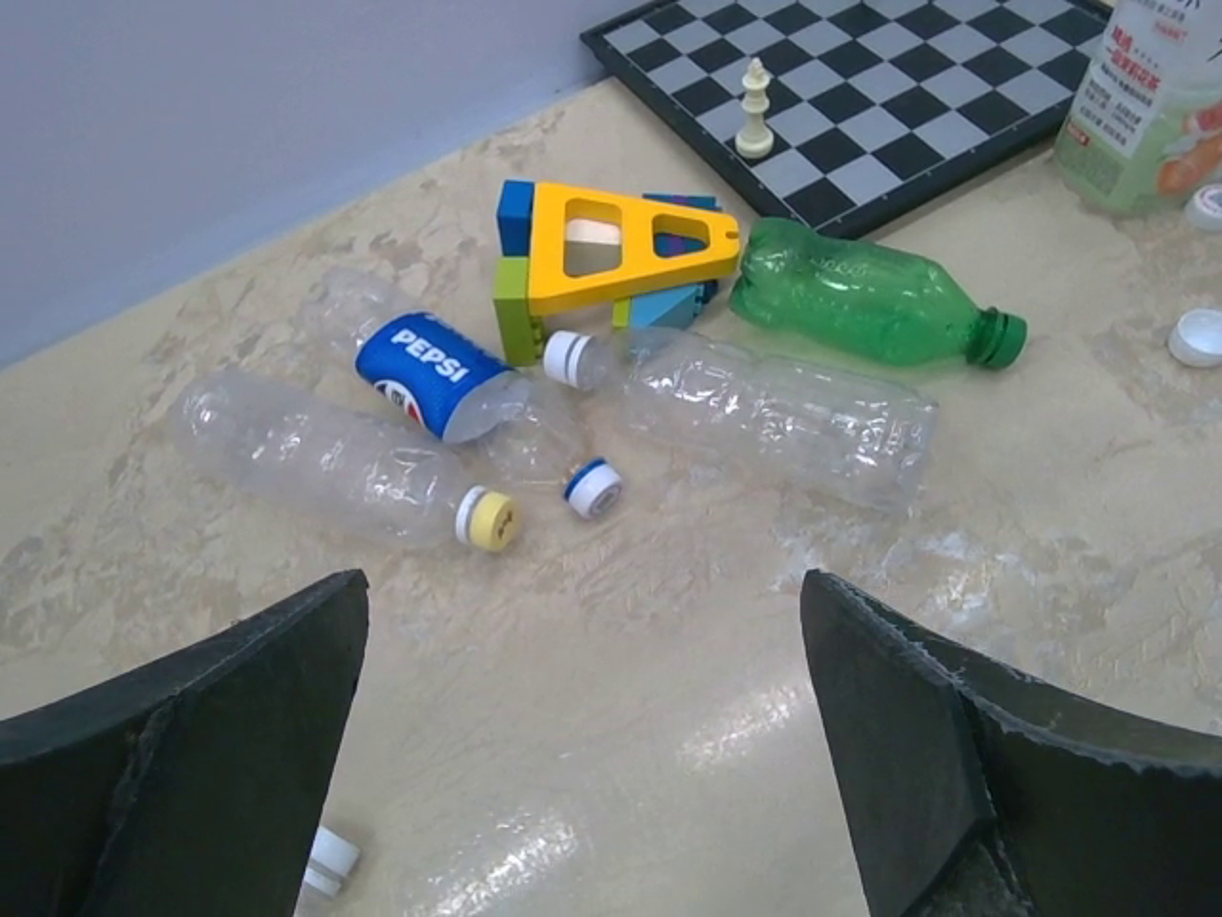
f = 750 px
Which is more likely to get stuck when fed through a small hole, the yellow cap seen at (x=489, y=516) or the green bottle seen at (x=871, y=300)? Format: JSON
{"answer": "the green bottle"}
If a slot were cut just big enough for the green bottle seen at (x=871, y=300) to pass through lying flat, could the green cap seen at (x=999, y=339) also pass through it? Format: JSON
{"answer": "yes"}
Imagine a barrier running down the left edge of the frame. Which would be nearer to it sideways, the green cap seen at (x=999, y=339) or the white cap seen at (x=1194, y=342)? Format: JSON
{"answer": "the green cap"}
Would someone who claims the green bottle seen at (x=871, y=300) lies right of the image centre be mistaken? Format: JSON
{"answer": "no"}
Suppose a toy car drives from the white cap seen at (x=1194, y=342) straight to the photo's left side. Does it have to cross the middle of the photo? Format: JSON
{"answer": "yes"}
